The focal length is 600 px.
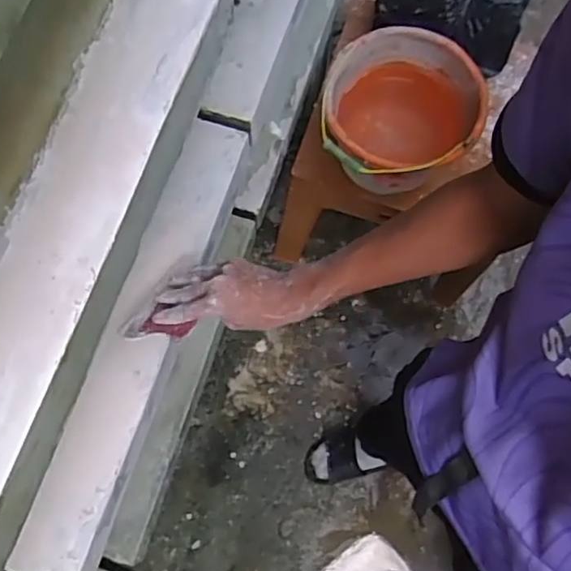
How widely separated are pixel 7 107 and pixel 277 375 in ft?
3.692

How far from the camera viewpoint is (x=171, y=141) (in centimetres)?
54.6

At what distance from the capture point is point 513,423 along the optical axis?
1.532ft

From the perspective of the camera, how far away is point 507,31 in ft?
3.631

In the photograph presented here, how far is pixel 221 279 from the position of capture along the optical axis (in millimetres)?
630

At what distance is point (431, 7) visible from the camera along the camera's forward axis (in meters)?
1.127

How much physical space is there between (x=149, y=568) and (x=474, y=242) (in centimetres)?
114.9

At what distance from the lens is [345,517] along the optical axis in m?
1.420

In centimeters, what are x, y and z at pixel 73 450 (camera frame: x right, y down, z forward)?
(-24.5, 19.1, 69.7)

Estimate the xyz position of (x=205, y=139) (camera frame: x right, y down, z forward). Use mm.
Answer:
(-109, -199, 836)

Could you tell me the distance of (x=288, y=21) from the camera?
0.893 metres

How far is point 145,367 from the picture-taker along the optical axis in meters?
0.729

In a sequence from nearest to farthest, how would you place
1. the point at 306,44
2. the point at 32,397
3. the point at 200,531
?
the point at 32,397 < the point at 306,44 < the point at 200,531

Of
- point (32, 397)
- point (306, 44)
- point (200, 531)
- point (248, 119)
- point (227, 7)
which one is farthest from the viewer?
point (200, 531)

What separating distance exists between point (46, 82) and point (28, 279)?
0.160 m

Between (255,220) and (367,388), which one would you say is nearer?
(255,220)

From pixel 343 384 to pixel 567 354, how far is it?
3.705ft

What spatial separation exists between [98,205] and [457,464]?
14.90 inches

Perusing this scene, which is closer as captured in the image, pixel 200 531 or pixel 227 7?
pixel 227 7

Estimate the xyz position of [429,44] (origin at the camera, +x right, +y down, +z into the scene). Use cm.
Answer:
(25.0, -41.8, 105.8)

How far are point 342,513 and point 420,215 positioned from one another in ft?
3.468

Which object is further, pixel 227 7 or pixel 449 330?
pixel 449 330

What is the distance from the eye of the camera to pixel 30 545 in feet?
2.172
